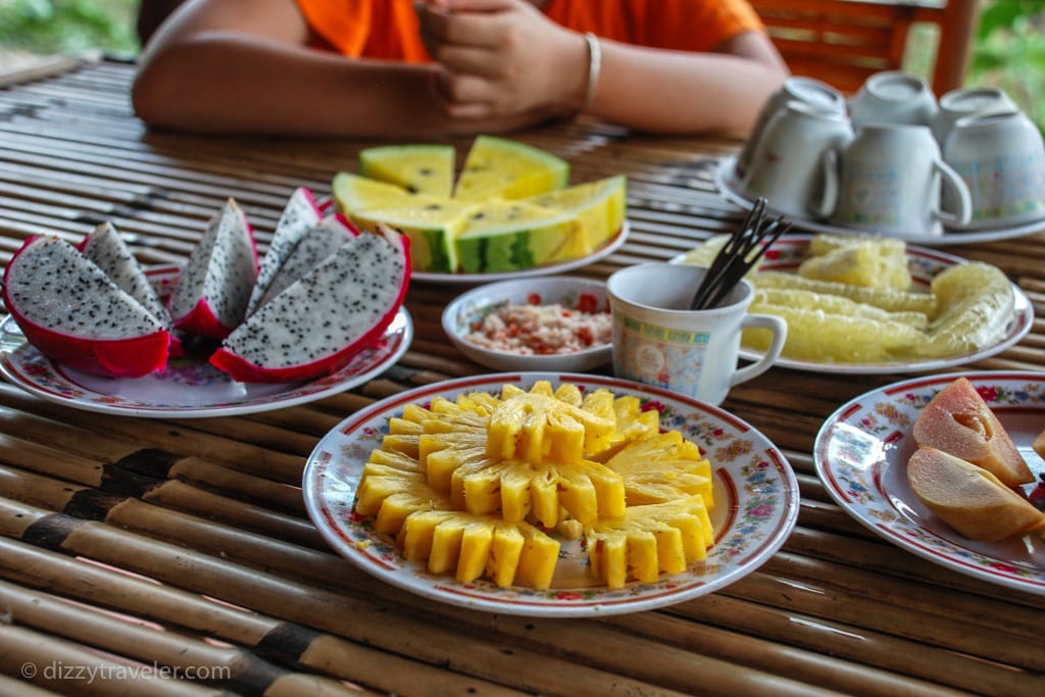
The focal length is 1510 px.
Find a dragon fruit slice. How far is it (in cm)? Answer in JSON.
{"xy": [322, 313], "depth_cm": 83.4}
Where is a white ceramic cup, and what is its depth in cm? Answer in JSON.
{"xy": [684, 332], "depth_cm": 79.1}
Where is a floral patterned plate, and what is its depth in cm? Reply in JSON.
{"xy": [570, 591], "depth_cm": 64.5}
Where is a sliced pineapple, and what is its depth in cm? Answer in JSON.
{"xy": [649, 541], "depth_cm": 64.3}
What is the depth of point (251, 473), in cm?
75.5
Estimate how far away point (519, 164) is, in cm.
118.6
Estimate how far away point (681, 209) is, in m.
1.16
